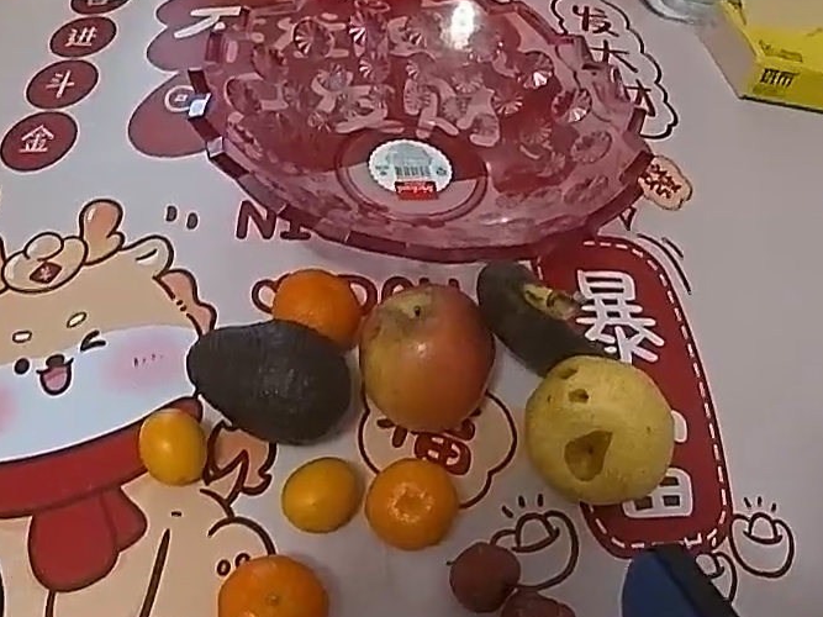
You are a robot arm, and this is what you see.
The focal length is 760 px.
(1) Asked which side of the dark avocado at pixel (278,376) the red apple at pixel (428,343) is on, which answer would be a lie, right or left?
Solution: left
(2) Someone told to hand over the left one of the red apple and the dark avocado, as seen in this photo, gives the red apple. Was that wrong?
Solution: yes
